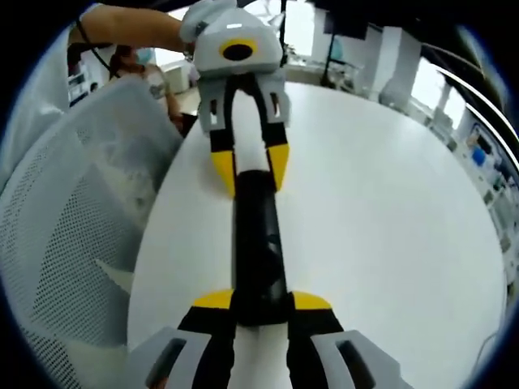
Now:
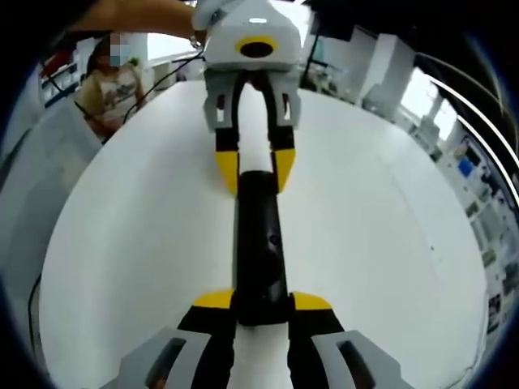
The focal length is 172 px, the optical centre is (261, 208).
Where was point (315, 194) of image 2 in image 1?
[408, 187]
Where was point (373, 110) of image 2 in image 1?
[391, 105]
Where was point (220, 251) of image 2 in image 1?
[384, 229]
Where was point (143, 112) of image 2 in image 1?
hidden
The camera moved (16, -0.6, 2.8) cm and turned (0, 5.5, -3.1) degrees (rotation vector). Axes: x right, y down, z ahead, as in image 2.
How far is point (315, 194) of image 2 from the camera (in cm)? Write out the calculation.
Match in image 1: (408, 187)
Lens distortion: too large to triangulate
Estimated depth ≈ 20.2 cm
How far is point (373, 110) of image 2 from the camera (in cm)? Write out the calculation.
Match in image 1: (391, 105)
Lens distortion: too large to triangulate
Estimated depth ≈ 140.5 cm
